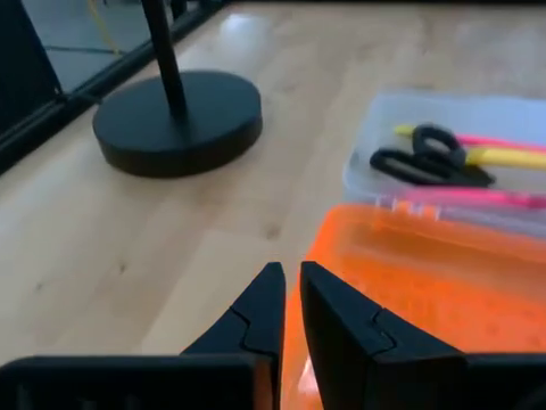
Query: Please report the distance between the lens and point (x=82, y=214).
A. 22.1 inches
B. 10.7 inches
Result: B.
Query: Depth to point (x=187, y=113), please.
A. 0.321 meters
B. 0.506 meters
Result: A.
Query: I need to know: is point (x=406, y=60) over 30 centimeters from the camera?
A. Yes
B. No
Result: A.
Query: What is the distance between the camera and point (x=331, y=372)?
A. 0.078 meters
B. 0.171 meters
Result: A.
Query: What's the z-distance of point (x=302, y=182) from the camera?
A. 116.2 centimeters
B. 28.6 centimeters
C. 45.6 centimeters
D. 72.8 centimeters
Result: B.
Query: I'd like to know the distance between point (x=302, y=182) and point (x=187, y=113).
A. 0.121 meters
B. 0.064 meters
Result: A.
